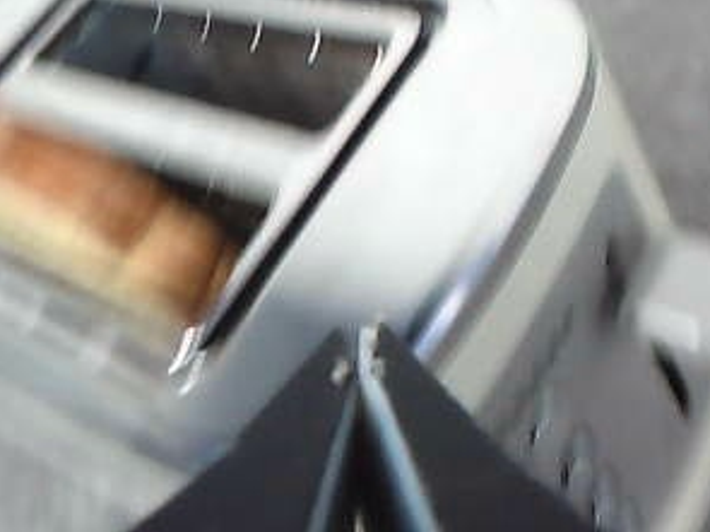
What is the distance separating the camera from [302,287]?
23.9 cm

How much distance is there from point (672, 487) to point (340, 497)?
0.23 m

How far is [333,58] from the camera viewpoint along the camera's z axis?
0.28 metres

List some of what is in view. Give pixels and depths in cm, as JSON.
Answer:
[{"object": "toaster", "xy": [511, 136], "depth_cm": 23.8}]

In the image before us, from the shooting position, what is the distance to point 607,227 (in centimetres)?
25.6

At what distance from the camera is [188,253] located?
0.26 m

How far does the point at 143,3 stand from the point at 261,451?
0.28 m

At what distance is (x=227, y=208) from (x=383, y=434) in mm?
164

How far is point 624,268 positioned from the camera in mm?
263

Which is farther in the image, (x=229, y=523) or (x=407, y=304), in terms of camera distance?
(x=407, y=304)

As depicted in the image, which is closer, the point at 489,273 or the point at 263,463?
the point at 263,463

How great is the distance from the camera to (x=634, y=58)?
0.48m

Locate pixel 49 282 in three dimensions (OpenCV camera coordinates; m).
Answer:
(-0.078, 0.004, 0.279)

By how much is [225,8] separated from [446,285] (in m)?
0.14

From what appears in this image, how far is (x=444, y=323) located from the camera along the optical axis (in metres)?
0.22

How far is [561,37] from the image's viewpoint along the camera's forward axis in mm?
251

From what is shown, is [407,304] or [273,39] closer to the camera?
[407,304]

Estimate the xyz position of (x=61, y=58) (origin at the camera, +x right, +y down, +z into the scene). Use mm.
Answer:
(-96, -67, 349)
